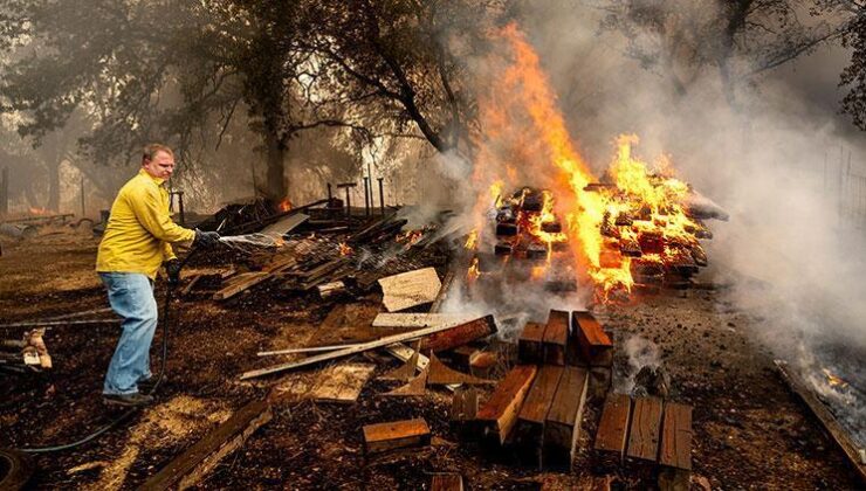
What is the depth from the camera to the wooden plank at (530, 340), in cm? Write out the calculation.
Edge pixels: (532, 321), (529, 363)
True size across the view ≈ 35.1 cm
Apparent size = √((532 - 529)² + (363 - 321)²) = 42 px
Focal length ≈ 500 px
Distance = focal length × true size / apparent size = 500 × 35.1 / 42 = 417.9 cm
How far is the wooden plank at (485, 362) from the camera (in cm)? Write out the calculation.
Edge pixels: (469, 363), (498, 363)
True size across the view ≈ 28.8 cm
Apparent size = 498 - 469 = 29 px
Distance = focal length × true size / apparent size = 500 × 28.8 / 29 = 496.6 cm
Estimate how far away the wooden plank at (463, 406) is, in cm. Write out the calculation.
Edge pixels: (465, 388), (465, 421)
True size across the view ≈ 26.4 cm
Apparent size = 421 - 388 = 33 px
Distance = focal length × true size / apparent size = 500 × 26.4 / 33 = 400.0 cm
